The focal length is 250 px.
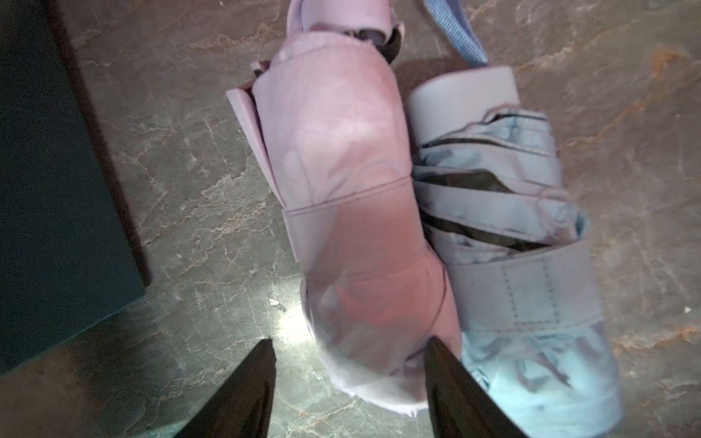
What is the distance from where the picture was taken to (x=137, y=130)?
5.51 inches

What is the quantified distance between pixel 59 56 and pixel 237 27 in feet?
0.322

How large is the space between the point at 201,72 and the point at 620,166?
0.239 metres

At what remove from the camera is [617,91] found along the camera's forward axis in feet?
0.436

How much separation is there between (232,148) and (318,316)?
10.0 cm

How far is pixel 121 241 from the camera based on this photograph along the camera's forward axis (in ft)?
0.448

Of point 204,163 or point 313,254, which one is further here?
point 204,163

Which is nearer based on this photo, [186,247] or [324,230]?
[324,230]

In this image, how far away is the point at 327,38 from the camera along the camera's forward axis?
88mm

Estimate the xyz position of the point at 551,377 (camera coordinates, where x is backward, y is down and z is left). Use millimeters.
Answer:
(-98, 61, -82)

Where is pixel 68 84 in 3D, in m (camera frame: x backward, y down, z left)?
(-0.133, -0.066, 0.151)

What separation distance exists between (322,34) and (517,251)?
0.107 m

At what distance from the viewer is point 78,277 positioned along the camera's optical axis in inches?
4.53

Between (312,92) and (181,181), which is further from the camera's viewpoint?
(181,181)

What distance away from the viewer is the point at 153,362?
156mm

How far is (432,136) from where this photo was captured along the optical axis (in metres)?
0.104

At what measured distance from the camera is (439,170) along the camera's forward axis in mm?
105

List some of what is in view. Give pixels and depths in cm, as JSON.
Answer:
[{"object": "blue umbrella", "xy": [512, 227], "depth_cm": 9.7}, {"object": "lilac umbrella", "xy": [341, 189], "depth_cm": 9.2}]
